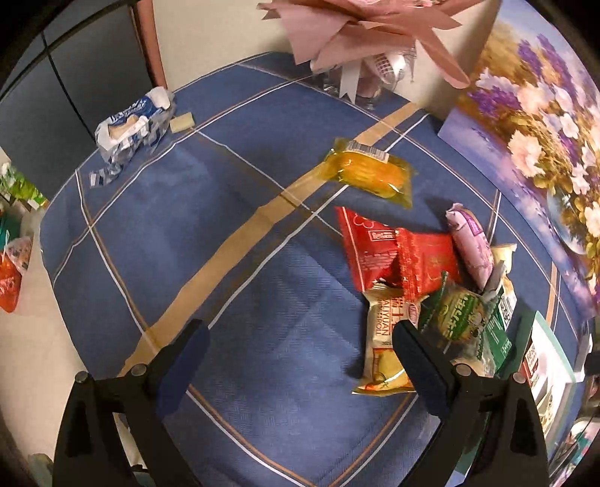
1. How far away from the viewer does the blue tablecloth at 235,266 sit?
It's 8 inches away.
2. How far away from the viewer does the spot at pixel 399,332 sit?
It's 4 inches away.
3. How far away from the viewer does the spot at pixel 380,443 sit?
It's 6 inches away.
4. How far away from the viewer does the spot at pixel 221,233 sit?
It's 9 inches away.
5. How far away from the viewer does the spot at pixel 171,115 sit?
It's 12 inches away.
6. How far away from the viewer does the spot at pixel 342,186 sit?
It's 10 inches away.
